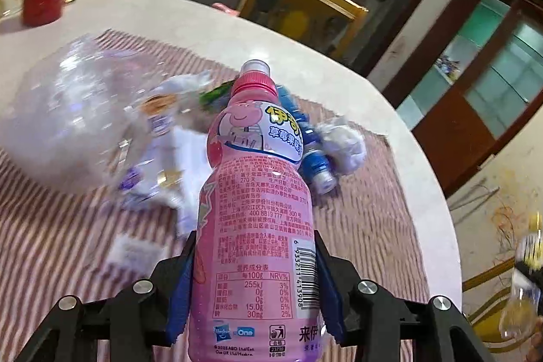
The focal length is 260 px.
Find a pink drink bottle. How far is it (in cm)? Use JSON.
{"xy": [255, 218], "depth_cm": 9.2}
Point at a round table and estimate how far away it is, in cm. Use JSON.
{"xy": [419, 156], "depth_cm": 57.2}
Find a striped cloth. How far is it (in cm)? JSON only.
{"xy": [41, 235], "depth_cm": 16.8}
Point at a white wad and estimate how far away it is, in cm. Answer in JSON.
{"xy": [345, 141], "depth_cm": 32.1}
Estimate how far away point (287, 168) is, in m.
0.113
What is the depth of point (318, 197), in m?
0.329
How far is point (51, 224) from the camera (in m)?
0.179
